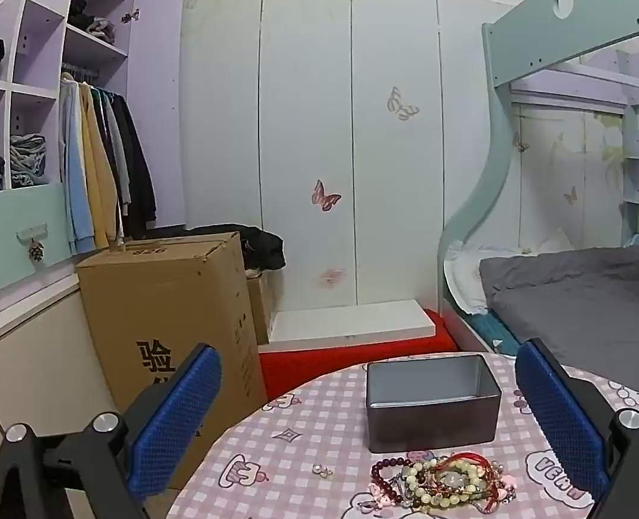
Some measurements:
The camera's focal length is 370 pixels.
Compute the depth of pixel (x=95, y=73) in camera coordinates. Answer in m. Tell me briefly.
Depth: 1.28 m.
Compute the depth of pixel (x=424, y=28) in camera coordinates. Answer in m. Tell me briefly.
Depth: 1.34 m.
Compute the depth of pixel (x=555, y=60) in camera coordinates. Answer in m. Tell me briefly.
Depth: 0.88 m.
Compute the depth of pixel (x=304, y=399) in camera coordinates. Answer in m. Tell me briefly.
Depth: 0.48 m.
